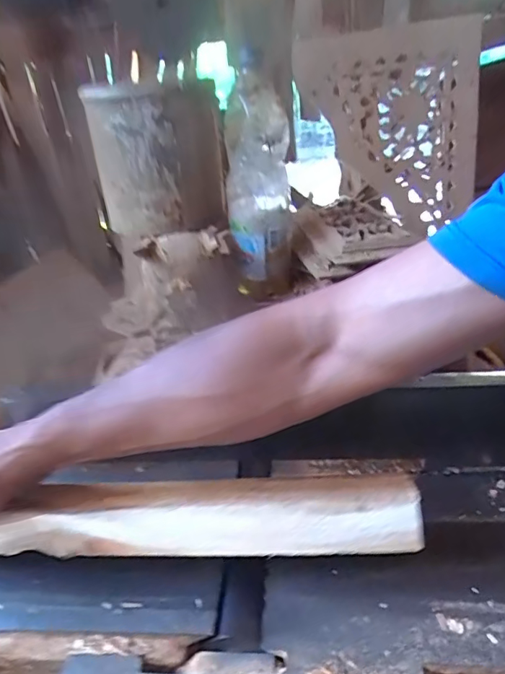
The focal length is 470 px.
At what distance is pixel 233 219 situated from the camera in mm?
676

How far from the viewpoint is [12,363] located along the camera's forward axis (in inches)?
55.05

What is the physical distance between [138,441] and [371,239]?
0.45 m

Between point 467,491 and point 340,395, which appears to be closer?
point 340,395

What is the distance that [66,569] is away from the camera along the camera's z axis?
1.334 feet

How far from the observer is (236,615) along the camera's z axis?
366mm

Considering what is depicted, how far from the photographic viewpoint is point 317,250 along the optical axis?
689mm

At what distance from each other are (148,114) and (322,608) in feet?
1.80

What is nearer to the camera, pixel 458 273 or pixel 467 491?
pixel 458 273

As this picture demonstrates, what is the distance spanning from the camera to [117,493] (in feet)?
1.35

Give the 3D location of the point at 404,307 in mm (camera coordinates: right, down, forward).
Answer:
(90, -18, 281)

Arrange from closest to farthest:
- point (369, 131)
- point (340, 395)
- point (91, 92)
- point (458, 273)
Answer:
point (458, 273) → point (340, 395) → point (91, 92) → point (369, 131)

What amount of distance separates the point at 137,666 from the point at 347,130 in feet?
3.56

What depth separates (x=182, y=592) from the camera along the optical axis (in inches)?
15.03

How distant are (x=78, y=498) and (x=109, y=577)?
0.230ft

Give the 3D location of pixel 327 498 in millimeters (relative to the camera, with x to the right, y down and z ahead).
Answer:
(59, 126, 370)

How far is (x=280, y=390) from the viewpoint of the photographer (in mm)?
335

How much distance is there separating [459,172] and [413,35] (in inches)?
12.06

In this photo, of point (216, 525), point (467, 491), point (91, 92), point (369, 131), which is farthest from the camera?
point (369, 131)

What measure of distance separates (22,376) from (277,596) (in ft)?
4.13

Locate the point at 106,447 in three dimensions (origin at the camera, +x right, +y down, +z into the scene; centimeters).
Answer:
(-11.2, 8.5, 36.4)

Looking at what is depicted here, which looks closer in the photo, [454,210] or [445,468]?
[445,468]

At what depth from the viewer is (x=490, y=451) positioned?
1.610ft
